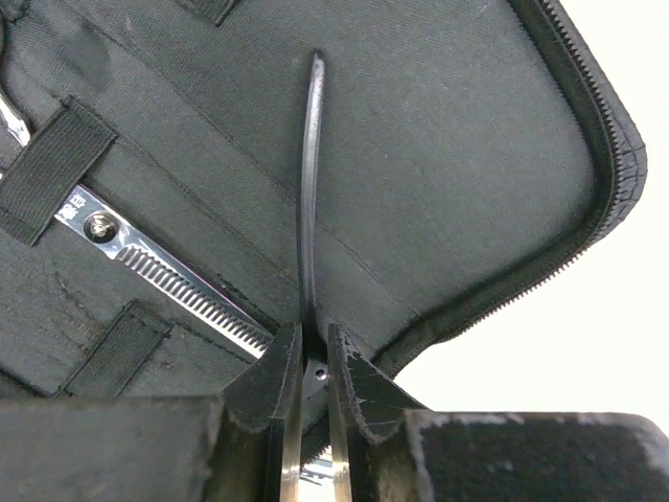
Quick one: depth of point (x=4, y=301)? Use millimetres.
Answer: 129 millimeters
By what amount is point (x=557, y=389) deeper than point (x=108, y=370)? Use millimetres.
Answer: 60 millimeters
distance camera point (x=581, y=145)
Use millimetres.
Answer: 148 millimeters
